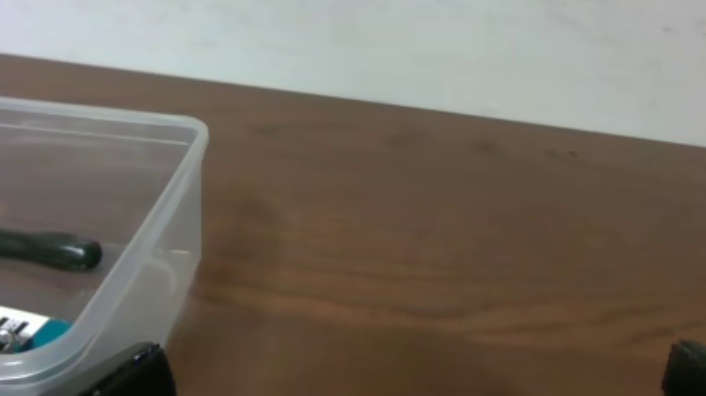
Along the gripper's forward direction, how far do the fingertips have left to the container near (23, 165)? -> Roughly 22.6 cm.
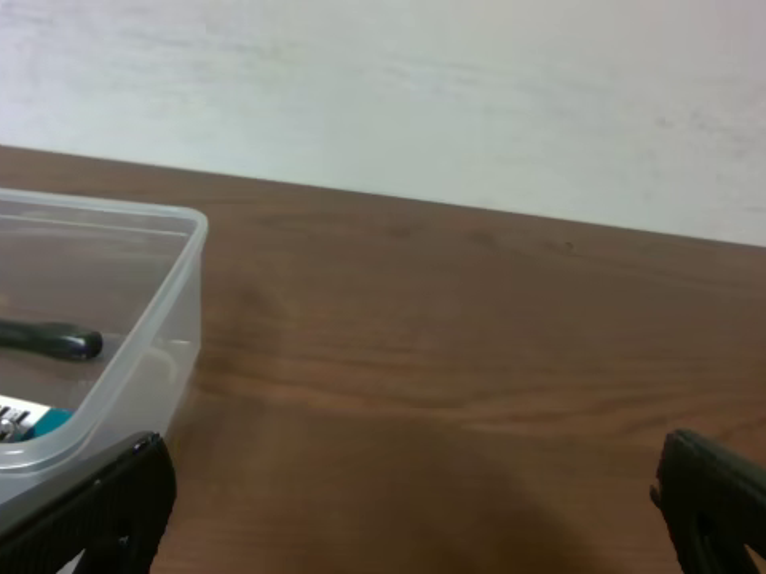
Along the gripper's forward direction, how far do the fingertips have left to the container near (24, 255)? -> Roughly 22.6 cm.
